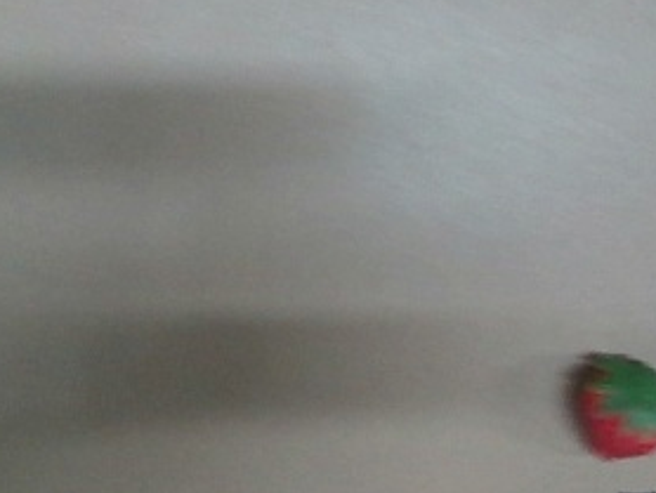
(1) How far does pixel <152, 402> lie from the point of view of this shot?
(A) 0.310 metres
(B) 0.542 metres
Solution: (A) 0.310 metres
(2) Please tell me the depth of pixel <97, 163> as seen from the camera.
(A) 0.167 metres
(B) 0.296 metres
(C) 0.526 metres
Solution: (B) 0.296 metres
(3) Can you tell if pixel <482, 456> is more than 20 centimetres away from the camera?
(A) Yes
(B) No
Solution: (A) Yes
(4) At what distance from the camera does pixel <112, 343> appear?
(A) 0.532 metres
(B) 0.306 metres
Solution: (B) 0.306 metres
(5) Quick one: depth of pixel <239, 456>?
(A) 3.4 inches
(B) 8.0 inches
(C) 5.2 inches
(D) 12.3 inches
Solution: (D) 12.3 inches
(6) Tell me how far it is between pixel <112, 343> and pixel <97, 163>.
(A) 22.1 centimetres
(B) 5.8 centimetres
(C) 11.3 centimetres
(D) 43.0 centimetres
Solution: (B) 5.8 centimetres
